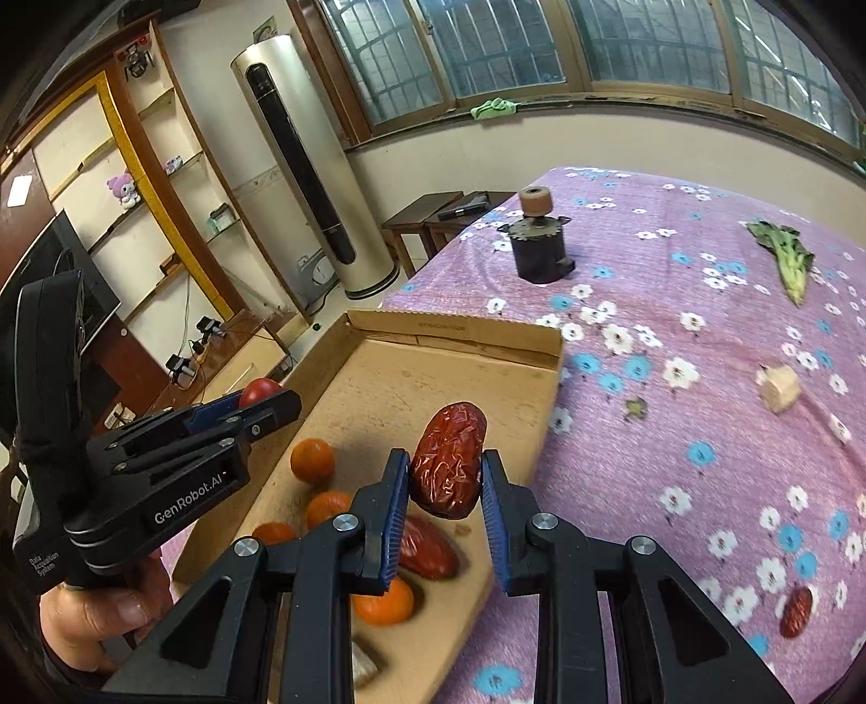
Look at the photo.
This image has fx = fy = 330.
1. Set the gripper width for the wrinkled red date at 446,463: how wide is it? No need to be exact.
Around 1 in across.
